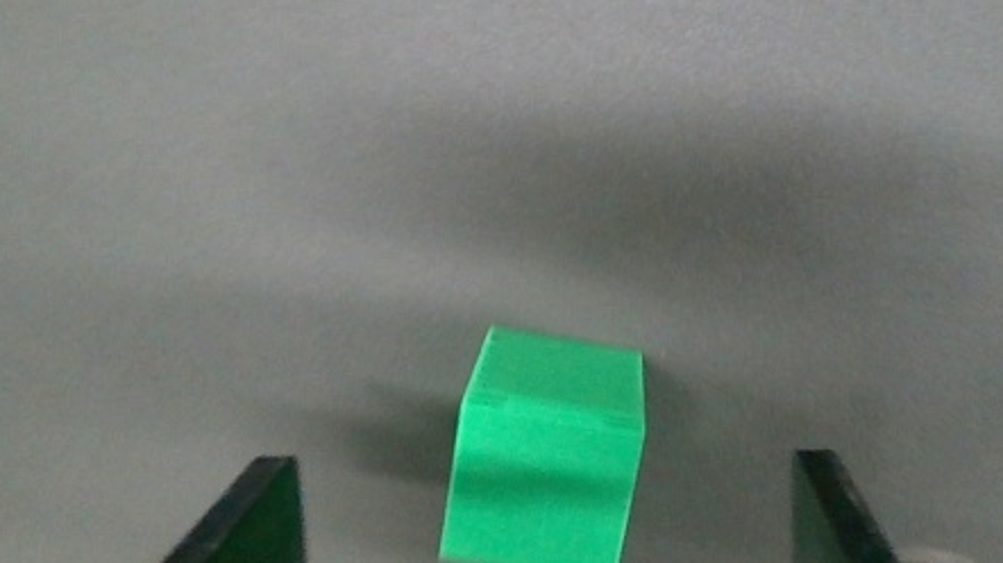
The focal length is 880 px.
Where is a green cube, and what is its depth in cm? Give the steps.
Pixel: (541, 455)
Edge pixels: (455, 441), (639, 473)
Span in the image = √((639 − 455)² + (473 − 441)²) = 187 px
True span ≈ 3.4 cm
Depth = focal length × true span / span in the image = 880 × 3.4 / 187 = 16.0 cm
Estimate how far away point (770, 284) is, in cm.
18.8
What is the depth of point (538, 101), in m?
0.180
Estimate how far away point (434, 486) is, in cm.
20.0
